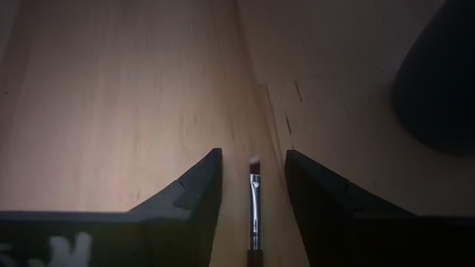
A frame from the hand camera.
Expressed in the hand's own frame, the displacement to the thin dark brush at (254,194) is 3 mm to the left, 3 mm down and 11 mm back.
